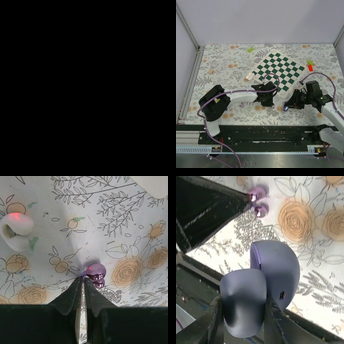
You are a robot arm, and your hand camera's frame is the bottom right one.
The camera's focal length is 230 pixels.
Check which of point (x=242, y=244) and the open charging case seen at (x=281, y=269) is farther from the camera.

point (x=242, y=244)

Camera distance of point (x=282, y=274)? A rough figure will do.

approx. 13 cm

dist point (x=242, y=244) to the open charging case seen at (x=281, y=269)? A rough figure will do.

approx. 16 cm

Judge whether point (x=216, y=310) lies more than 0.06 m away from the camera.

yes

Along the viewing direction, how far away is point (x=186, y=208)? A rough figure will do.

approx. 19 cm

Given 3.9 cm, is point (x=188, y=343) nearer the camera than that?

no

